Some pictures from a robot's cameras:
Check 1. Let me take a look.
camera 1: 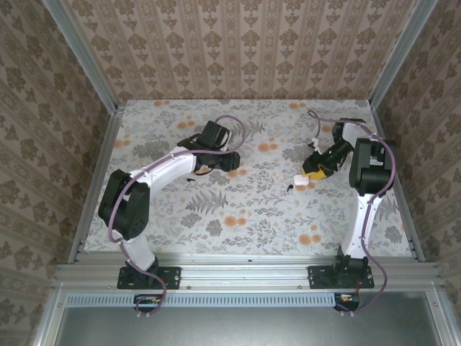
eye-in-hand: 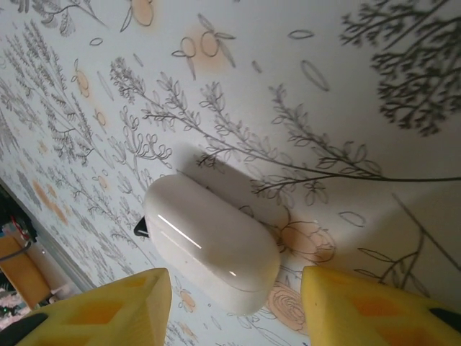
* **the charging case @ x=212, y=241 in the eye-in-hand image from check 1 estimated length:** 5.8 cm.
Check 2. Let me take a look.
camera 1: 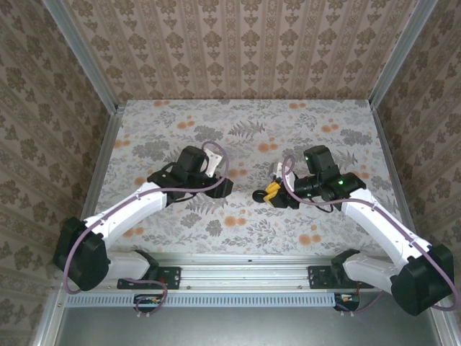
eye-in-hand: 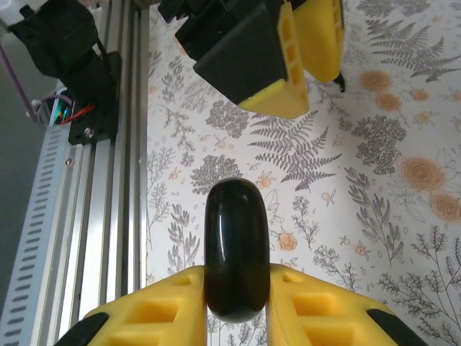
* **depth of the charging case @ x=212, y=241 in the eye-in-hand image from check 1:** 9.1 cm.
